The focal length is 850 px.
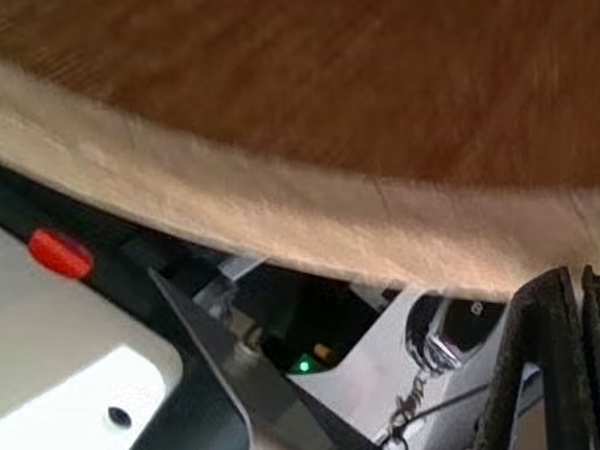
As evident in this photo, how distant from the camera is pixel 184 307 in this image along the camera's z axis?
32.2 centimetres

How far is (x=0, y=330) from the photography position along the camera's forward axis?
245 mm

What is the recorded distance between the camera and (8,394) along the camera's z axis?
0.731 ft

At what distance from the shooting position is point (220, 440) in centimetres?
27.9

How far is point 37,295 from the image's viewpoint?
10.73 inches

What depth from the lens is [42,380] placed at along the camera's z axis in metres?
0.24

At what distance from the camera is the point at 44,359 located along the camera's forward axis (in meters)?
0.24

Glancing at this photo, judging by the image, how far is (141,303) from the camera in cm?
30.3
